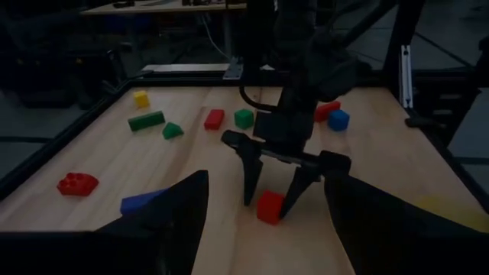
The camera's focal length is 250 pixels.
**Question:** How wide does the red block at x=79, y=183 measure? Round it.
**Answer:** Approx. 4 centimeters

